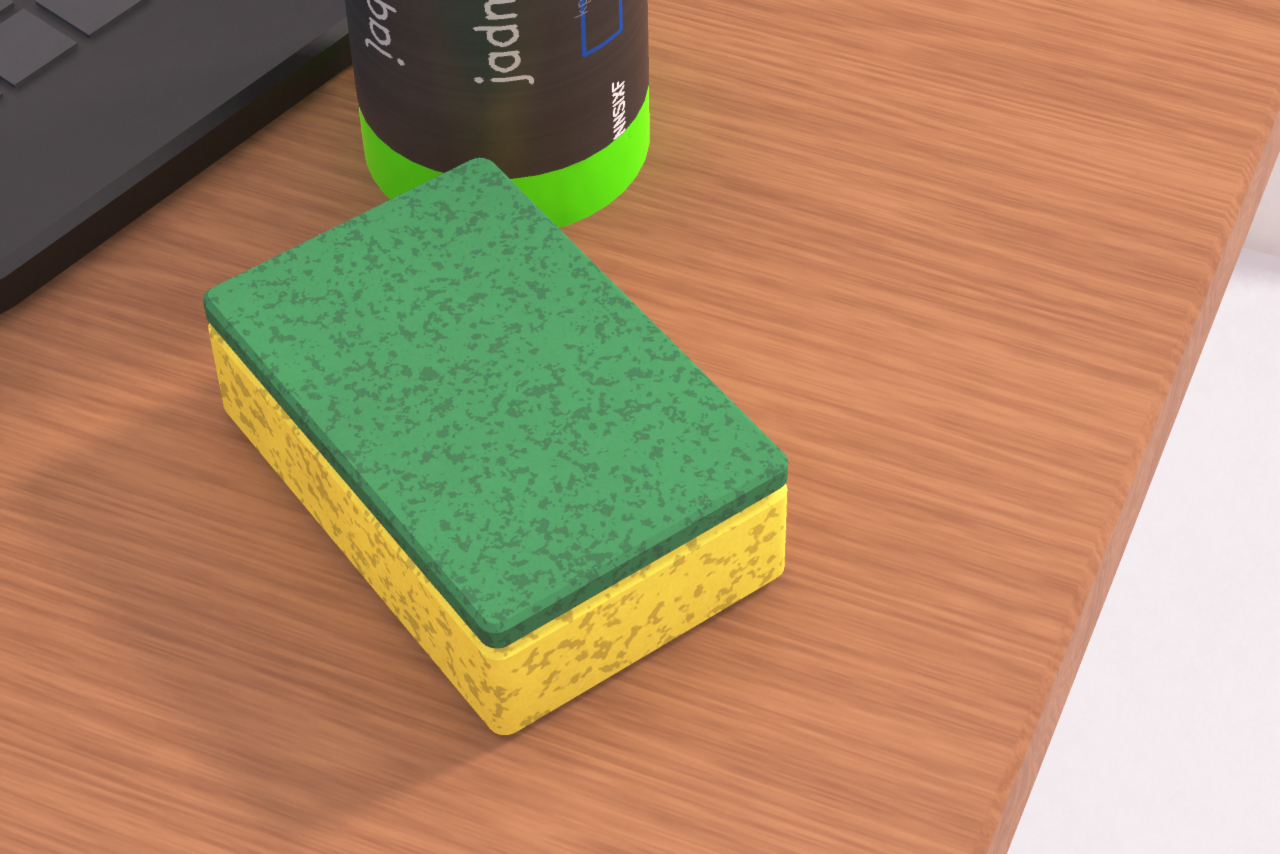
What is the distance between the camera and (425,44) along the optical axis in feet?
1.582

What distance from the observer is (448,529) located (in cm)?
43.0

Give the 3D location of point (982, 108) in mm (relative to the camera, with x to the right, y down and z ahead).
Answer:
(67, -62, 536)

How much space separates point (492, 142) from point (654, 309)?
42 mm

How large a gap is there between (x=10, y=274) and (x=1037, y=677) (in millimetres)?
198

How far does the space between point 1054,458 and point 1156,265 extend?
5.2 centimetres

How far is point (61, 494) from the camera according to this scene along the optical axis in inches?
18.71

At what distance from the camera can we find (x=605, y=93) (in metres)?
0.499

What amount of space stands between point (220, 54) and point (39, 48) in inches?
1.39

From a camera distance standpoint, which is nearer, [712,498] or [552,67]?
[712,498]

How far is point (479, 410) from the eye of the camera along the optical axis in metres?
0.446

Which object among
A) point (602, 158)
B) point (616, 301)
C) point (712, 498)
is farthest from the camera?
point (602, 158)

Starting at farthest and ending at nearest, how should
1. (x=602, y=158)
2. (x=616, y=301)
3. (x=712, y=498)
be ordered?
(x=602, y=158) > (x=616, y=301) > (x=712, y=498)

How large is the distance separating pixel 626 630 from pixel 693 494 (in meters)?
0.025

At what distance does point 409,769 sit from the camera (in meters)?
0.436

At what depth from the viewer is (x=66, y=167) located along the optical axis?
0.512 meters

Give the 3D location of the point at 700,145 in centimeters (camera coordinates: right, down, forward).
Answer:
(1.2, -5.5, 53.1)

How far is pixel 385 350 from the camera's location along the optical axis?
45.5 centimetres

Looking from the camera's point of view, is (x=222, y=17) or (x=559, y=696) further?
(x=222, y=17)

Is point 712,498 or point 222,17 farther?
point 222,17

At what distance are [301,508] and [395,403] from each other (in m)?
0.036

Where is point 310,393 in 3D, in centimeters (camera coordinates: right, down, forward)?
(-5.4, -0.5, 44.9)

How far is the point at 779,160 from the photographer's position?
52.8cm
